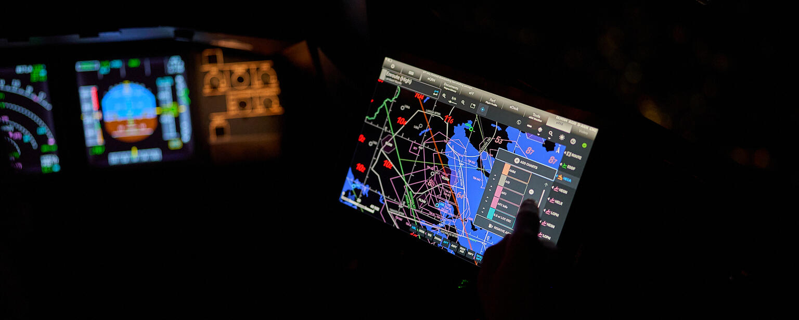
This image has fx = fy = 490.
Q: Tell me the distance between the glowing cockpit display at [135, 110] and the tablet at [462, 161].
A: roughly 44.1cm
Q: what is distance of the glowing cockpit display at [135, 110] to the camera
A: roughly 65.1cm
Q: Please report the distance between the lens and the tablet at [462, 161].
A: roughly 51.2cm
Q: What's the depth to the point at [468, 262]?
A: roughly 51.3cm
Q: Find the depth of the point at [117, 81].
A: roughly 64.4cm
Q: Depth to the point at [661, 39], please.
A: roughly 69.1cm
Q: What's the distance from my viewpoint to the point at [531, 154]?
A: roughly 48.2cm
